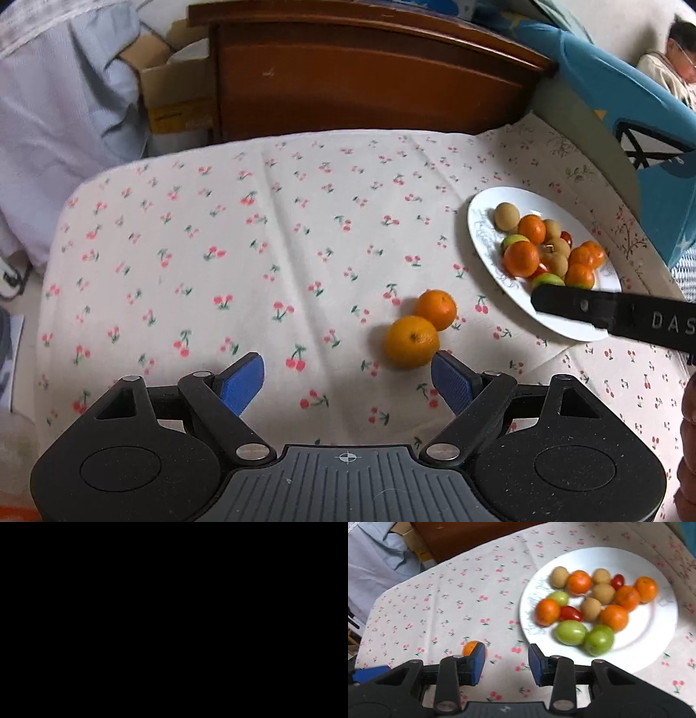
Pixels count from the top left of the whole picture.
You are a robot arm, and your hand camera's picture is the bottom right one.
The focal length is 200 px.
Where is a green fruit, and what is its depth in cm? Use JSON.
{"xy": [570, 633], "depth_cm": 19.4}
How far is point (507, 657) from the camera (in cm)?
23.1
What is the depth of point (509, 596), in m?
0.296
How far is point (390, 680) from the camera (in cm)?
7.1
